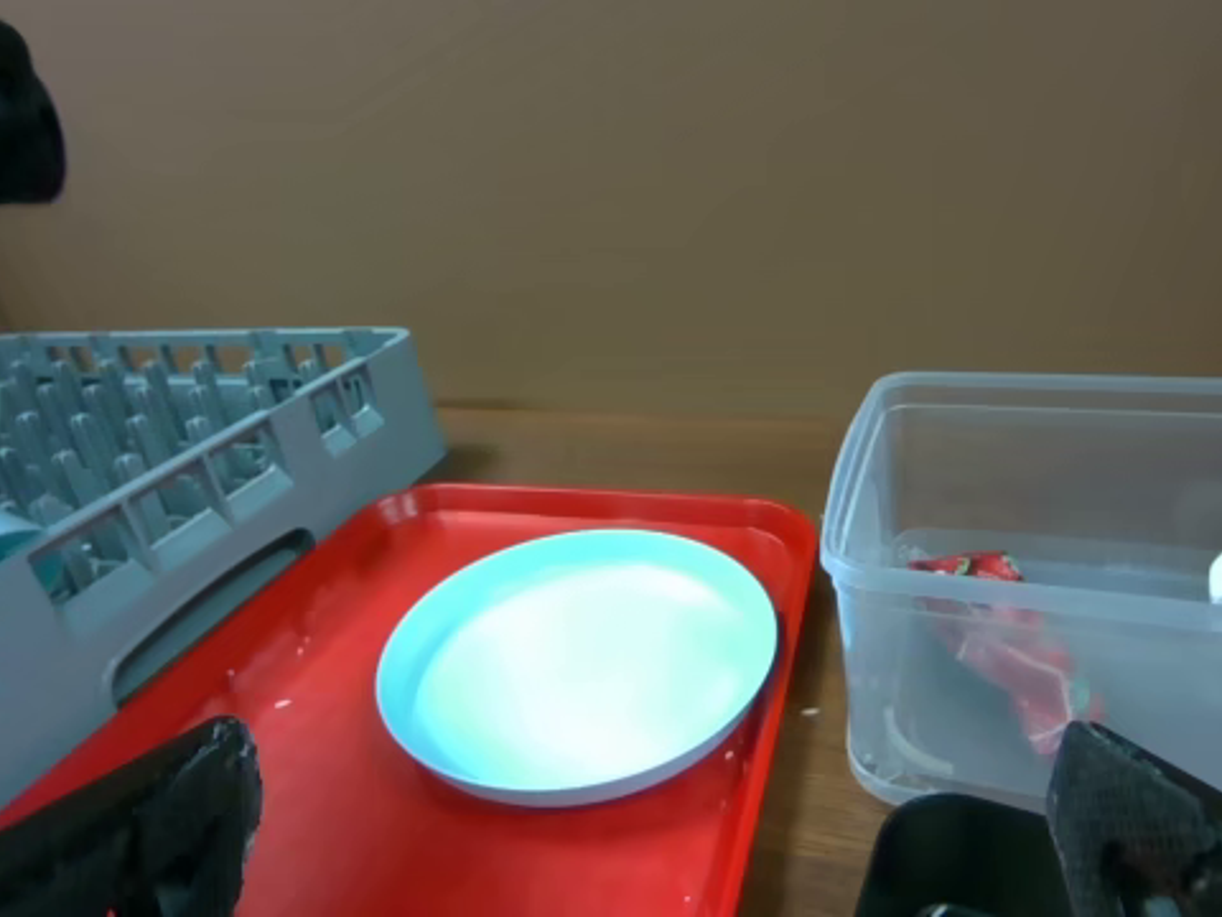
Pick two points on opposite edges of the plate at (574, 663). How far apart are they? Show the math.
True span ≈ 18.0 cm
Edge pixels: (378, 668), (770, 668)
Span in the image = 770 - 378 = 392 px
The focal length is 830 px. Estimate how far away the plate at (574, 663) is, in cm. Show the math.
Depth = focal length * true span / span in the image = 830 * 18.0 / 392 = 38.1 cm
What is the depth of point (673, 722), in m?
0.352
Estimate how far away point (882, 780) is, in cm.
31.0
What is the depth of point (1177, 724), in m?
0.253
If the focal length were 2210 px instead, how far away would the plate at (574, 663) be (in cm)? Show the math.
Depth = focal length * true span / span in the image = 2210 * 18.0 / 392 = 101.5 cm
